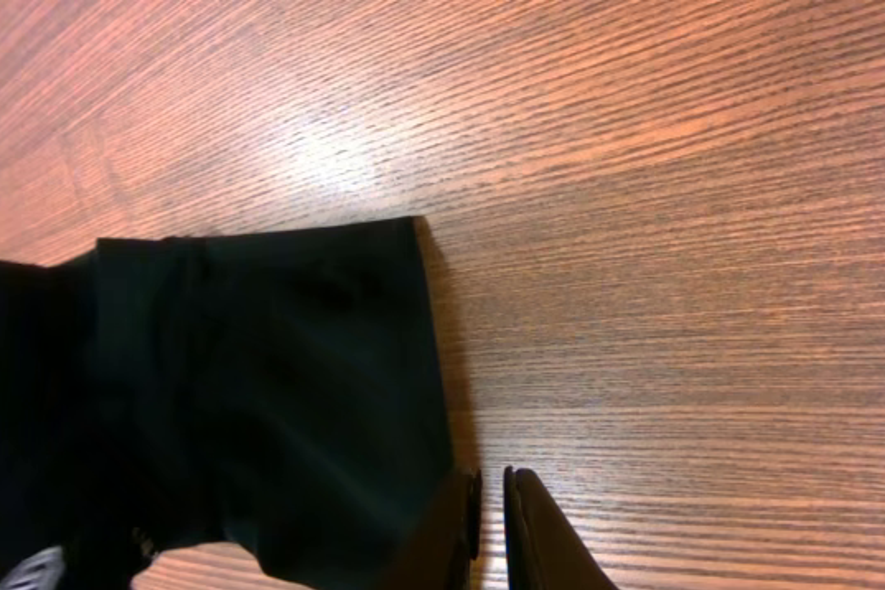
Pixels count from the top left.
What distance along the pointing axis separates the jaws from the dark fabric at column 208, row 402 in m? It's 0.163 m.
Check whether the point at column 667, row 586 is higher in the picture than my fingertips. No.
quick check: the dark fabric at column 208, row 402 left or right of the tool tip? Left, I think.
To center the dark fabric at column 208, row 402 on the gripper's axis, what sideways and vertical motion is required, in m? Shift 0.153 m to the left and 0.100 m down.
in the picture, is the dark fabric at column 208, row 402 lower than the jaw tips No.
